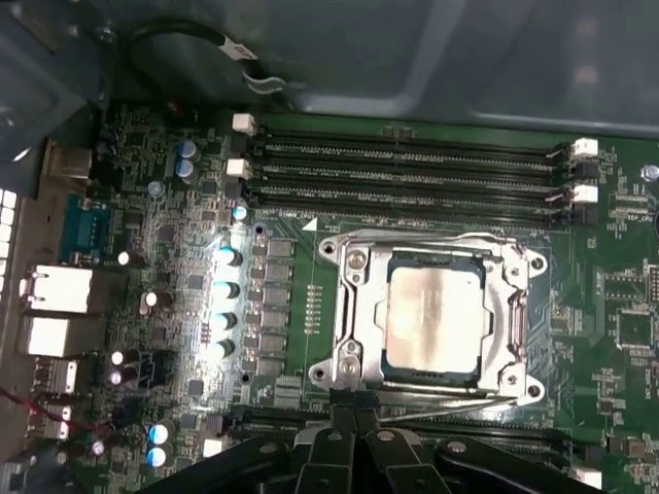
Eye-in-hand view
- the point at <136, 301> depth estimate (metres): 0.19
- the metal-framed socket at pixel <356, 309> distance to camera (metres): 0.18
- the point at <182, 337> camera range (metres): 0.18
